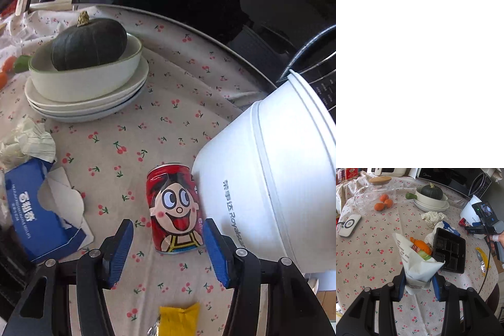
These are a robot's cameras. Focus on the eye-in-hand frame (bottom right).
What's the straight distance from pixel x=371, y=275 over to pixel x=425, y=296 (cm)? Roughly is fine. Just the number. 14
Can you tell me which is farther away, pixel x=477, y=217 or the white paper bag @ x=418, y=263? pixel x=477, y=217
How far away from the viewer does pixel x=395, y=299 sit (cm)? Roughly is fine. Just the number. 6
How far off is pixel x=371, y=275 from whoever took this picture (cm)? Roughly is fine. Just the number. 16
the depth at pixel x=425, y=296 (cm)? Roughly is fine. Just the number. 17
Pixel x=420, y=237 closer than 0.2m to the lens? no
